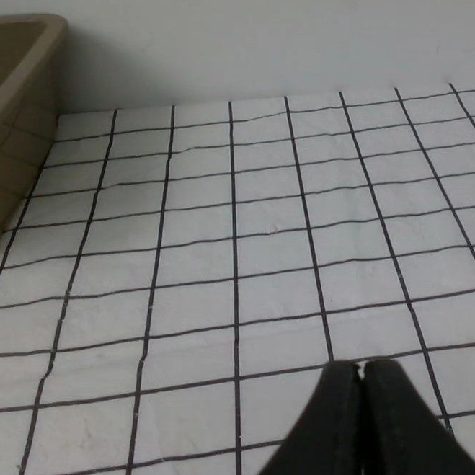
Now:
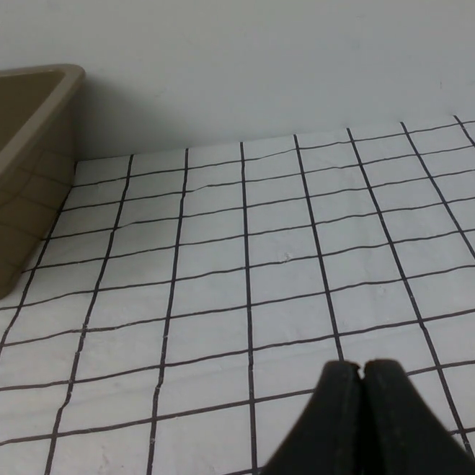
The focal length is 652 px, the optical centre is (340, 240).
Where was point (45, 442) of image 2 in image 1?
[27, 413]
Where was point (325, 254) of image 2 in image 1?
[314, 227]
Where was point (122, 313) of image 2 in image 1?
[106, 280]
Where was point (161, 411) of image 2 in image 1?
[144, 386]
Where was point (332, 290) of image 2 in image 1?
[320, 266]
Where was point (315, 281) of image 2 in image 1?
[303, 255]
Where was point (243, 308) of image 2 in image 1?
[229, 280]
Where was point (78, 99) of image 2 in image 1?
[61, 52]
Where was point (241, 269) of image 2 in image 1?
[228, 239]
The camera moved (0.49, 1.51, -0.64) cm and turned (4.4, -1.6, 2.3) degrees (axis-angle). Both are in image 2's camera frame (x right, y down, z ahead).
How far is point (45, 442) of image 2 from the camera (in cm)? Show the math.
Same point in image 1: (27, 413)
Lens distortion: small
Without the rotation = (27, 413) rotated by (-4.4, 1.6, -2.3) degrees = (50, 478)
Disparity in y = 478 - 442 = 36 px
Pixels from centre = 478 - 240 = 238 px
Depth = (focal length * move down - pixels from centre * move ahead) / disparity = (652 * 1.51 - 238 * (-0.64)) / 36 = (984.52 - (-152.32)) / 36 = 1136.84 / 36 = 31.6 cm
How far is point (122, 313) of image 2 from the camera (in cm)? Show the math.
Same point in image 1: (106, 280)
Lens distortion: small
Without the rotation = (106, 280) rotated by (-4.4, 1.6, -2.3) degrees = (127, 339)
Disparity in y = 339 - 313 = 26 px
Pixels from centre = 339 - 240 = 99 px
Depth = (focal length * move down - pixels from centre * move ahead) / disparity = (652 * 1.51 - 99 * (-0.64)) / 26 = (984.52 - (-63.36)) / 26 = 1047.88 / 26 = 40.3 cm
